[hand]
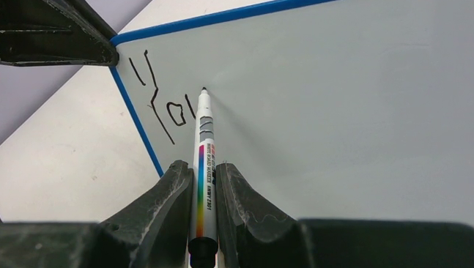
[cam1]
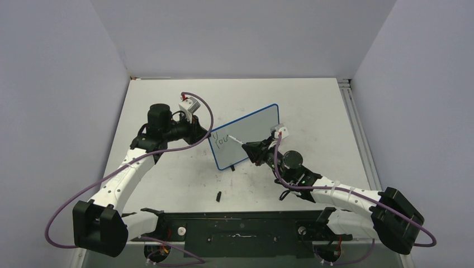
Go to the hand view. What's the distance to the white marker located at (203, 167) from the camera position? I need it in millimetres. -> 138 mm
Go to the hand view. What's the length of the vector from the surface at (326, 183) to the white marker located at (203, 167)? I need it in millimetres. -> 137 mm
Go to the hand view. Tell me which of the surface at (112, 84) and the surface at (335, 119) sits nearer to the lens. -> the surface at (335, 119)
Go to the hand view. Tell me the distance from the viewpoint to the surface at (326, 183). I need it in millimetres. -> 246 mm
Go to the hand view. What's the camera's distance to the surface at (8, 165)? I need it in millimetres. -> 535 mm
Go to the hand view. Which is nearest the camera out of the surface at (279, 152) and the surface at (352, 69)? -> the surface at (352, 69)
